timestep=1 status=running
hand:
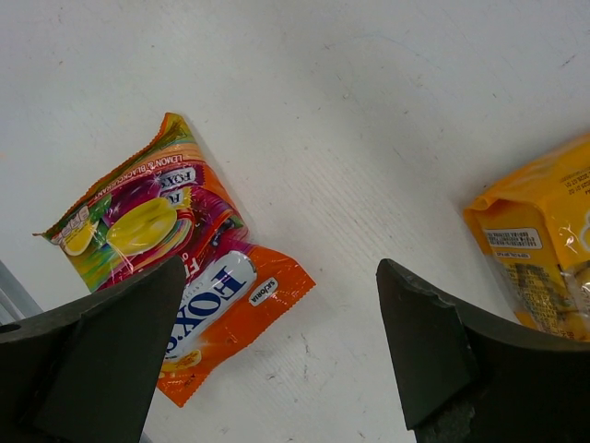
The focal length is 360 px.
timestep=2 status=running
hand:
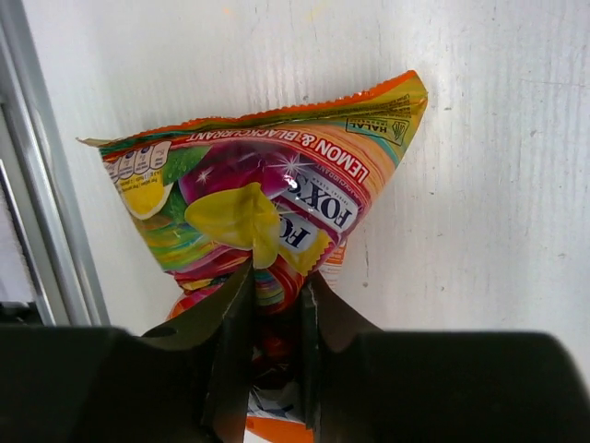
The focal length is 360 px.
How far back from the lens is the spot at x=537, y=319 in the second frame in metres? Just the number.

0.158

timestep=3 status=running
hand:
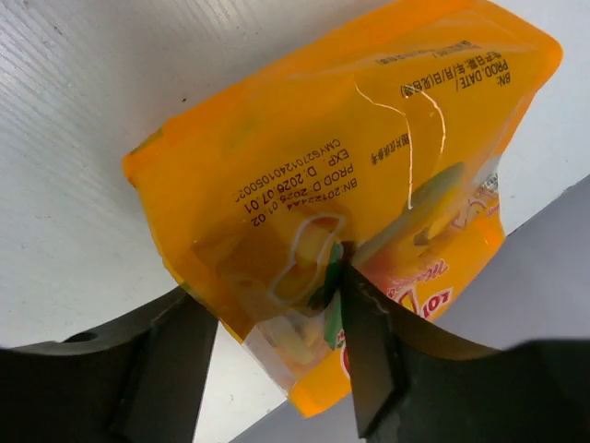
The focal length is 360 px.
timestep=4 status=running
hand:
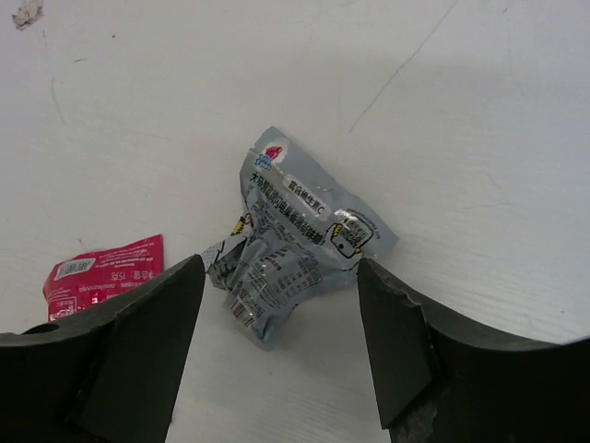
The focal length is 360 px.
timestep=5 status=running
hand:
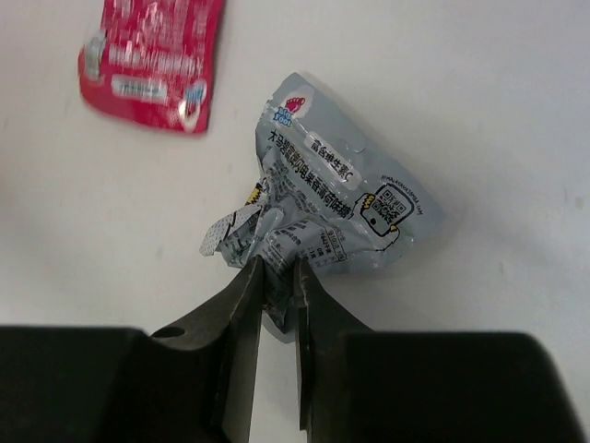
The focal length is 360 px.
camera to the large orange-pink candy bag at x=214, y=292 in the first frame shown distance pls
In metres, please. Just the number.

0.231

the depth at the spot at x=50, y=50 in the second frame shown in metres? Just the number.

0.177

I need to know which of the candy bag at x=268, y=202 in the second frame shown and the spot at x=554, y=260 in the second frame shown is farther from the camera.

spot at x=554, y=260 in the second frame shown

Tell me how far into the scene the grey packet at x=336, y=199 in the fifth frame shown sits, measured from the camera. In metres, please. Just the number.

0.144

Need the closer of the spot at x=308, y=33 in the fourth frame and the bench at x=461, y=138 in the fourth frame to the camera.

bench at x=461, y=138 in the fourth frame

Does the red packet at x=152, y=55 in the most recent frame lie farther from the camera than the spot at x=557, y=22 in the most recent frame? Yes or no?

yes

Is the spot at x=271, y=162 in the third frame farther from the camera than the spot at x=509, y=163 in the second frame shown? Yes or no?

no

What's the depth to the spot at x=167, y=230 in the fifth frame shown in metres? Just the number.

0.202

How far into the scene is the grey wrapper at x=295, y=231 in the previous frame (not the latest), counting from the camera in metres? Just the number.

0.183

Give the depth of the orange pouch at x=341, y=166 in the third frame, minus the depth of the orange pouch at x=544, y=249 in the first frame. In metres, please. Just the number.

-0.107

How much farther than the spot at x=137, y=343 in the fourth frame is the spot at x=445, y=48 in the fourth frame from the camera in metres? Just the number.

0.104

